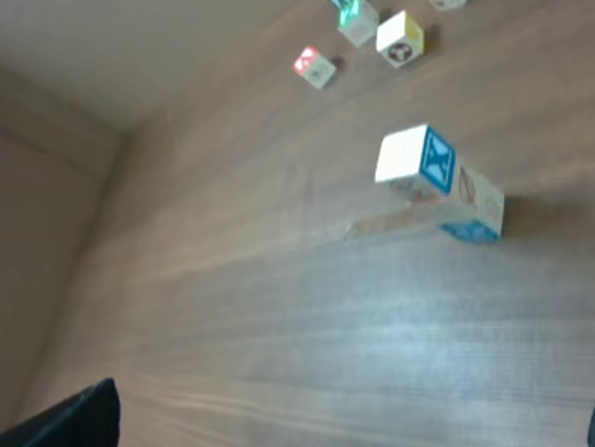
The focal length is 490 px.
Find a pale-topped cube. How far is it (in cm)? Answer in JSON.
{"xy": [400, 43], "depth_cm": 41.9}
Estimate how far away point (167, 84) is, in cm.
84.9
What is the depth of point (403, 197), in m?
0.271
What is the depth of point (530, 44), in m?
0.347
